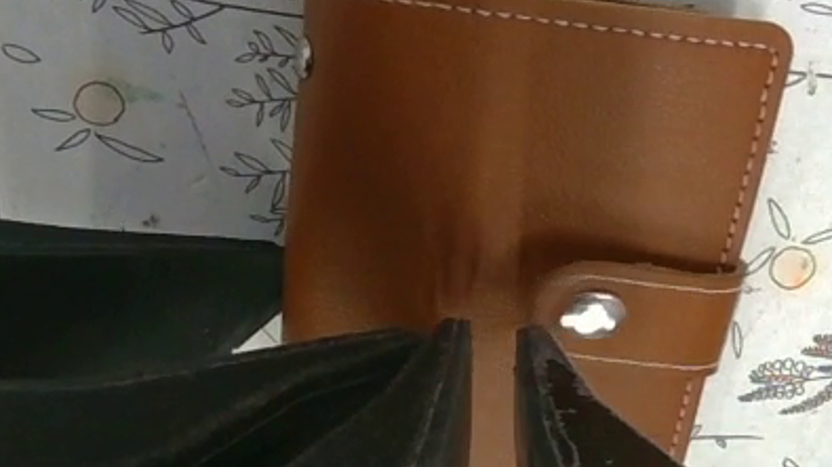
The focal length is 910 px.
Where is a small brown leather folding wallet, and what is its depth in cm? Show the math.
Pixel: (536, 125)
Endpoints: (287, 226), (736, 297)
Span in the image = √((736 − 287)² + (297 − 226)²) = 455 px
Physical span ≈ 7.8 cm
Distance = focal length × physical span ÷ span in the image = 910 × 7.8 ÷ 455 = 15.6 cm
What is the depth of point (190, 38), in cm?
15.4
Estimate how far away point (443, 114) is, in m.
0.145
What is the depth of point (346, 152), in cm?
14.8
